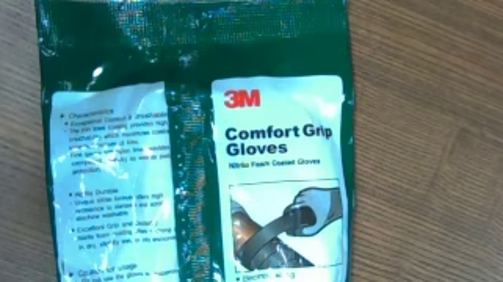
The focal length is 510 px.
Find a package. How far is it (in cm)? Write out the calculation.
Location: (201, 97)
Endpoints: (51, 208), (353, 200)
Span in the image = √((353 - 51)² + (208 - 200)²) = 302 px
Actual span ≈ 13.4 cm
Distance = focal length × actual span / span in the image = 510 × 13.4 / 302 = 22.6 cm
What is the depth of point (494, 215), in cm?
26.1
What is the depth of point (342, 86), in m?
0.241
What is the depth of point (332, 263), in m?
0.228
